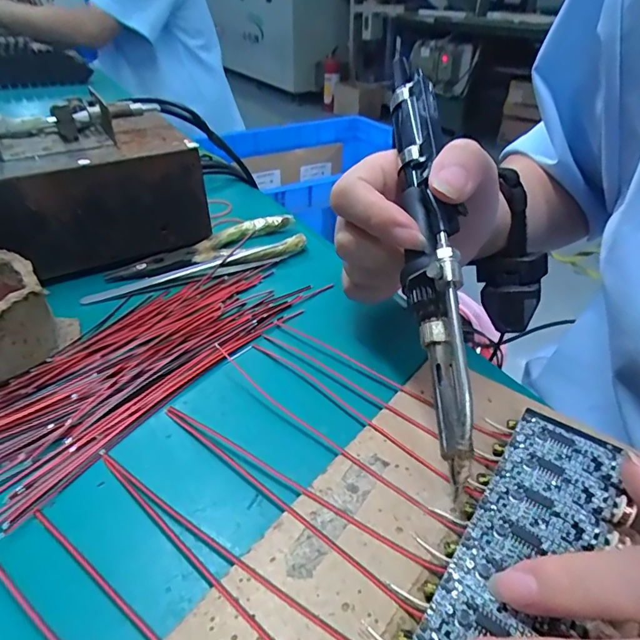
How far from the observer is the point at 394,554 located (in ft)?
0.488

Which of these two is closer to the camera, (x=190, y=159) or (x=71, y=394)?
(x=71, y=394)

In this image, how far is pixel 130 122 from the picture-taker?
0.304 m

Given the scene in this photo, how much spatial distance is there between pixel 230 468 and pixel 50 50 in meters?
1.318

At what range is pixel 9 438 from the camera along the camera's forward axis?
0.607 ft

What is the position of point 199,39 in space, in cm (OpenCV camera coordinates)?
(-34.8, -80.7, 130.0)

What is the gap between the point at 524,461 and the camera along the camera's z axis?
0.169 metres

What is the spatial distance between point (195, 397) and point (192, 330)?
4.4 centimetres

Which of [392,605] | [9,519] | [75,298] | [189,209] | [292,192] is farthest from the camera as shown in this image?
[292,192]

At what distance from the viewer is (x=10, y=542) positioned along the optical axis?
152mm

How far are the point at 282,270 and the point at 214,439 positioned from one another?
0.459 ft

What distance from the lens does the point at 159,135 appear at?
0.983 ft

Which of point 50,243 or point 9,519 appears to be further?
point 50,243

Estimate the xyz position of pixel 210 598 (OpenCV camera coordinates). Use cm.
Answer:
(-3.4, 8.5, 13.8)

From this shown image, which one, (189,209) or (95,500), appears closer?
(95,500)

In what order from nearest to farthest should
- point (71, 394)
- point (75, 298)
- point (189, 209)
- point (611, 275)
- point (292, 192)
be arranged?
point (71, 394), point (611, 275), point (75, 298), point (189, 209), point (292, 192)

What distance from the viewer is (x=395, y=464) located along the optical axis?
0.577ft

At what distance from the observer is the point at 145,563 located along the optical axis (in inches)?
5.92

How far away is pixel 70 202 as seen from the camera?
10.34 inches

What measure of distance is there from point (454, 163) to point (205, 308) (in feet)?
0.506

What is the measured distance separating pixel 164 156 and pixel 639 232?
0.849 feet

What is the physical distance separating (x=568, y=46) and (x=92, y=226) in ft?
1.021

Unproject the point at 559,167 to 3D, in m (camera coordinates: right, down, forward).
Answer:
(0.161, -0.102, 0.304)
